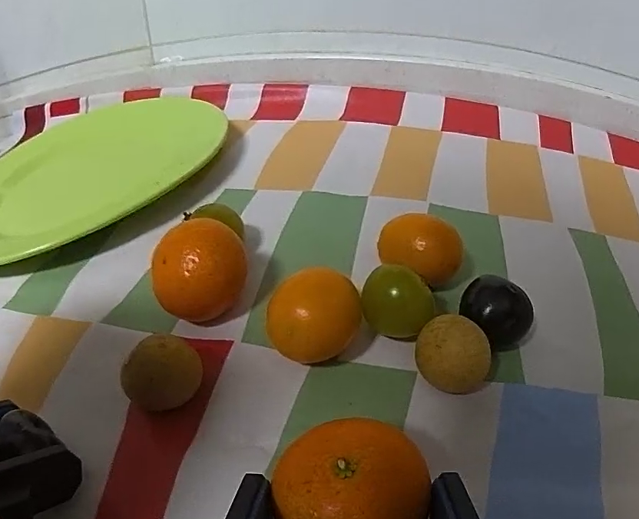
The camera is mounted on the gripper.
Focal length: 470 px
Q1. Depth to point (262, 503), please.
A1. 10.2 centimetres

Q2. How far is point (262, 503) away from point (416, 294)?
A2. 8.9 centimetres

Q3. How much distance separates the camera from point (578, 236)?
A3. 22.9 centimetres

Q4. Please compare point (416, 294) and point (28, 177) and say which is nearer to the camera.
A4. point (416, 294)

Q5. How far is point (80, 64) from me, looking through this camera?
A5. 40.9 centimetres

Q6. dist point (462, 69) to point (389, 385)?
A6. 27.8 centimetres

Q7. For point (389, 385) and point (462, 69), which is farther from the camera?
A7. point (462, 69)

